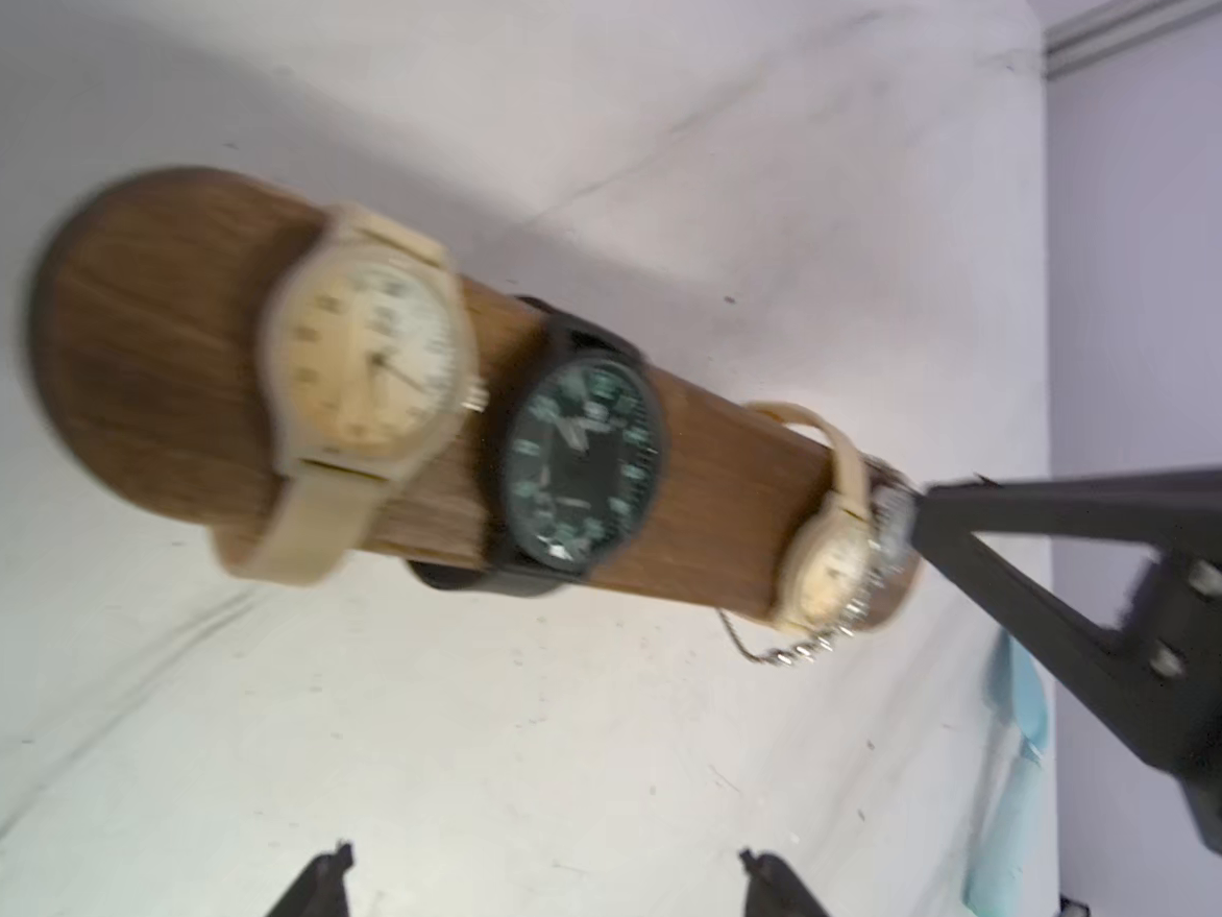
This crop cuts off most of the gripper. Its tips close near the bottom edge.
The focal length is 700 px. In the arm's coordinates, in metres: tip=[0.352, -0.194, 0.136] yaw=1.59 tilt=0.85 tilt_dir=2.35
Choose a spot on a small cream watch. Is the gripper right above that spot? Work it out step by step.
Small cream watch: pixel (367, 338)
Where the gripper would land: (273, 730)
Error right in the image: about -0.020 m (as if seen from straight overhead; perspective puts the point's pixel right of the landing spot)
Error up in the image: about 0.073 m
Image right, in the arm's axes = (cos(yaw), sin(yaw)) = (cos(1.59), sin(1.59)) = (-0.019, 1.000)
Image up, in the arm's axes = (-sin(yaw), cos(yaw)) = (-1.000, -0.019)
Move = error right * image right + error up * image up = -0.020 * (-0.019, 1.000) + 0.073 * (-1.000, -0.019) = (-0.073, -0.021) m
Target = tip + move = (0.352, -0.194) + (-0.073, -0.021) = (0.279, -0.215) m
Distance to move = sqrt((-0.073)^2 + (-0.021)^2) = 0.076 m
Lined up (within 0.02 m)? 0.076 >= 0.02, so no
